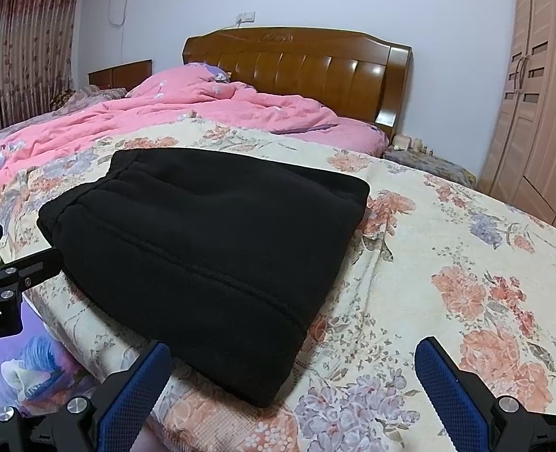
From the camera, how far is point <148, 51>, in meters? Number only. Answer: 2.458
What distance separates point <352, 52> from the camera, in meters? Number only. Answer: 1.566
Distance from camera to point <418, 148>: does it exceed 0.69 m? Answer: Yep
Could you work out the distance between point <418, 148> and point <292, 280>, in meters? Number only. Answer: 1.766
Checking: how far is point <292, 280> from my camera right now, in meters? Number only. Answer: 0.195
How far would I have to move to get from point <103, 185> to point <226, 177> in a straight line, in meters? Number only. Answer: 0.133
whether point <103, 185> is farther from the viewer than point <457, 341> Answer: Yep
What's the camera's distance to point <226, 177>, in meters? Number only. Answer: 0.308
